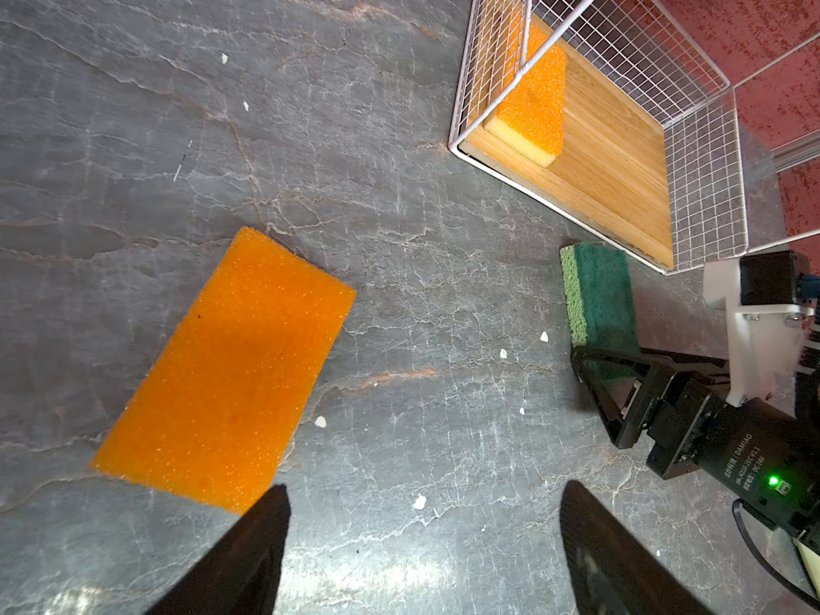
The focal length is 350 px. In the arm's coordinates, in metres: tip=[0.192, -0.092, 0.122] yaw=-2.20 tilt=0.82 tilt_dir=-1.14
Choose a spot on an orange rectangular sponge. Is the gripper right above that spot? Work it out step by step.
Orange rectangular sponge: pixel (198, 441)
Spot straight below the gripper: (321, 446)
Gap right in the picture ≈ -0.058 m
Gap up in the picture ≈ 0.008 m
Picture right, in the arm's axes = (cos(yaw), sin(yaw)) = (cos(-2.20), sin(-2.20)) = (-0.589, -0.808)
Picture up, in the arm's axes = (-sin(yaw), cos(yaw)) = (0.808, -0.589)
Move = gap right * picture right + gap up * picture up = -0.058 * (-0.589, -0.808) + 0.008 * (0.808, -0.589) = (0.041, 0.042) m
Target = tip + move = (0.192, -0.092) + (0.041, 0.042) = (0.233, -0.050) m
Distance to move = sqrt(0.041^2 + 0.042^2) = 0.059 m
Lined up (within 0.02 m)? 0.059 >= 0.02, so no
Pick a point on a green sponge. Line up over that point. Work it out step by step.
Green sponge: pixel (594, 265)
Spot straight below the gripper: (321, 446)
Gap right in the picture ≈ 0.229 m
Gap up in the picture ≈ 0.131 m
Picture right, in the arm's axes = (cos(yaw), sin(yaw)) = (cos(-2.20), sin(-2.20)) = (-0.589, -0.808)
Picture up, in the arm's axes = (-sin(yaw), cos(yaw)) = (0.808, -0.589)
Move = gap right * picture right + gap up * picture up = 0.229 * (-0.589, -0.808) + 0.131 * (0.808, -0.589) = (-0.029, -0.262) m
Target = tip + move = (0.192, -0.092) + (-0.029, -0.262) = (0.163, -0.354) m
Distance to move = sqrt((-0.029)^2 + (-0.262)^2) = 0.264 m
Lined up already (within 0.02 m)? 0.264 >= 0.02, so no
